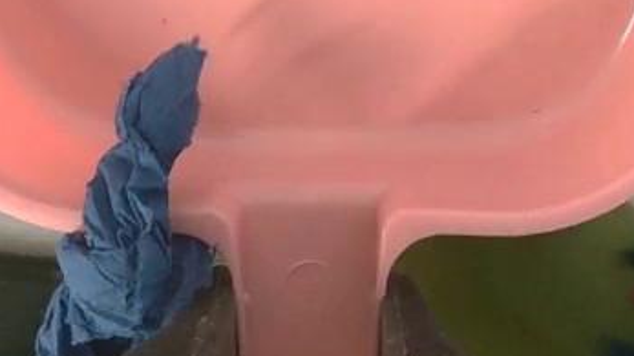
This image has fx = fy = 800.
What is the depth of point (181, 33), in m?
0.146
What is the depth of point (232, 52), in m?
0.147
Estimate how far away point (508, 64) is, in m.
0.149
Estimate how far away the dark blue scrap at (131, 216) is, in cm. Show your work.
Real size ≈ 2.1 cm
Edge pixels: (86, 197), (210, 250)
Size in pixels = √((210 − 86)² + (250 − 197)²) = 135 px
Distance = focal length × real size / size in pixels = 800 × 2.1 / 135 = 12.4 cm
